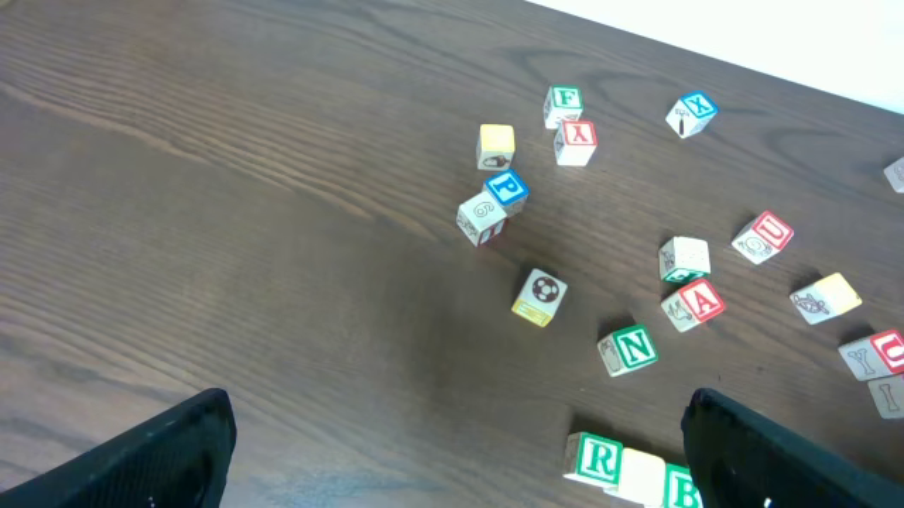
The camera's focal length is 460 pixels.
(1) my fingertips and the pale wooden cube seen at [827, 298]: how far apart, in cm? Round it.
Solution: Distance is 42 centimetres.
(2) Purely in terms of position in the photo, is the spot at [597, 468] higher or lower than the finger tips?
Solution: The spot at [597, 468] is lower in the photo.
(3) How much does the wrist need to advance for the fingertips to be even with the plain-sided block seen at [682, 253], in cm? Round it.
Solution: The plain-sided block seen at [682, 253] is 27 centimetres ahead.
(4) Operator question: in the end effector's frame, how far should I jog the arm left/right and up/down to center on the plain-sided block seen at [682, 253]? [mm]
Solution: In the gripper's own frame, pointing the fingers straight at the plain-sided block seen at [682, 253] calls for a shift of 191 millimetres to the right and 95 millimetres down.
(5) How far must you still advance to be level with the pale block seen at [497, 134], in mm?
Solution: Approximately 354 millimetres.
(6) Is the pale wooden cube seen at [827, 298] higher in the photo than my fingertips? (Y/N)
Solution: Y.
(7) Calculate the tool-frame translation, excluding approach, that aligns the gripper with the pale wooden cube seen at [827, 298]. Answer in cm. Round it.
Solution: The sideways and vertical offset from the gripper's axis to the pale wooden cube seen at [827, 298] is 31 centimetres to the right and 13 centimetres down.
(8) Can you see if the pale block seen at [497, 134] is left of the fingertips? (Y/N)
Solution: N
